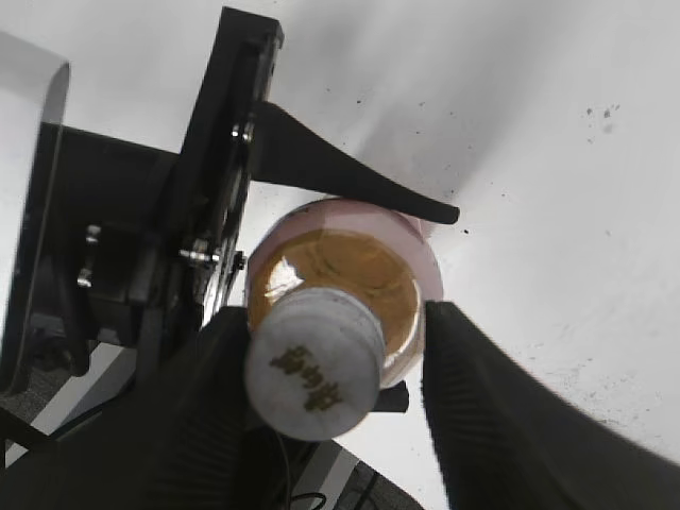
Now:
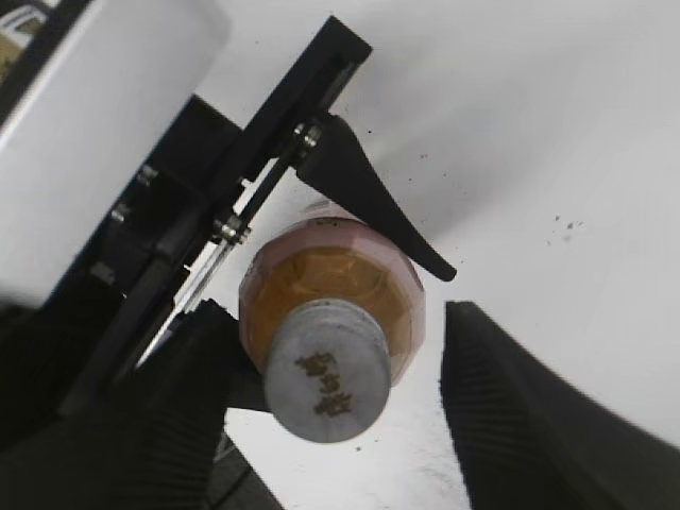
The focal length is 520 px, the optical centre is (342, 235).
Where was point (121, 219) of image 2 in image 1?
[88, 284]
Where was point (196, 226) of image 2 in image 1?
[161, 264]
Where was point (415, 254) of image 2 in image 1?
[406, 207]
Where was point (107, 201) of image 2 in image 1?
[2, 277]
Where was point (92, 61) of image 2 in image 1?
out of view
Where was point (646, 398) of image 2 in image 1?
out of view
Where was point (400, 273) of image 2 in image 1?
[383, 236]
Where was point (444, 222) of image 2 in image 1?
[469, 162]
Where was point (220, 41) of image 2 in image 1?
[48, 78]
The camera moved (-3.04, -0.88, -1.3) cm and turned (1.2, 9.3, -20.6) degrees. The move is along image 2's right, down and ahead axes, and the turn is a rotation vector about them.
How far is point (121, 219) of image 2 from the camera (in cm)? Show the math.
In image 1: (88, 284)
Lens distortion: small
Without the rotation = (88, 284) rotated by (-1.2, -9.3, 20.6) degrees = (-28, 182)
Parallax in x = -28 − 121 = -149 px
Pixels from centre = -28 − 342 = -370 px
Depth = (focal length × move right − pixels from centre × move ahead) / parallax = (520 × (-3.04) − (-370) × (-1.3)) / (-149) = (-1580.8 − 481) / (-149) = -2061.8 / (-149) = 13.8 cm
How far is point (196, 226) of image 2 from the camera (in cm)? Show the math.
In image 1: (161, 264)
Lens distortion: small
Without the rotation = (161, 264) rotated by (-1.2, -9.3, 20.6) degrees = (61, 191)
Parallax in x = 61 − 196 = -135 px
Pixels from centre = 61 − 342 = -281 px
Depth = (focal length × move right − pixels from centre × move ahead) / parallax = (520 × (-3.04) − (-281) × (-1.3)) / (-135) = (-1580.8 − 365.3) / (-135) = -1946.1 / (-135) = 14.4 cm
